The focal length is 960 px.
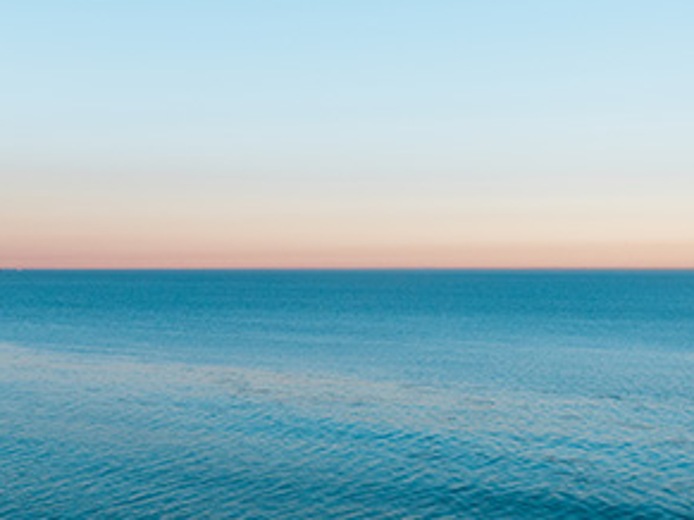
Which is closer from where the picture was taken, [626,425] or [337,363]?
[626,425]

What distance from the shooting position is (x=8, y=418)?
42.2m

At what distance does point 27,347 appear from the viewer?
255 feet

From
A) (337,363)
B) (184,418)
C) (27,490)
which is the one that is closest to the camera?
(27,490)

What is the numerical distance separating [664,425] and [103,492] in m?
28.7

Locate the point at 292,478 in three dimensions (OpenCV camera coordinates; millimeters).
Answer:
(-2091, 7079, 33390)

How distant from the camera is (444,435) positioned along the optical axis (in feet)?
142

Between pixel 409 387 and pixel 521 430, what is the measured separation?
13.9 meters

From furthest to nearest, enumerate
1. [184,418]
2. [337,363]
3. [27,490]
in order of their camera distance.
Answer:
[337,363], [184,418], [27,490]

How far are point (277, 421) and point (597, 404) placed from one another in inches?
744

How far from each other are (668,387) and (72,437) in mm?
39630

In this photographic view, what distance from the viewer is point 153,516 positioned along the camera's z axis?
90.6 ft

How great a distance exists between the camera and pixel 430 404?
5233 centimetres

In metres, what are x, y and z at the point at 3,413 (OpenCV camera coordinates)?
(-15.80, 7.28, 43.40)

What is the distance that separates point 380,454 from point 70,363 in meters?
34.2

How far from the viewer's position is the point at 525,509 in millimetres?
31324

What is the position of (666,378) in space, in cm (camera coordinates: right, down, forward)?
(1946, 715, 7093)

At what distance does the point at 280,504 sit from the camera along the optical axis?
2971cm

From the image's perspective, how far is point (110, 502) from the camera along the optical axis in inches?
1132

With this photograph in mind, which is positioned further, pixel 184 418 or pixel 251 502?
pixel 184 418

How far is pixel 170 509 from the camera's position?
2843 cm

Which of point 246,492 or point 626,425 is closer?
point 246,492

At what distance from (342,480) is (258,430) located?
30.8ft
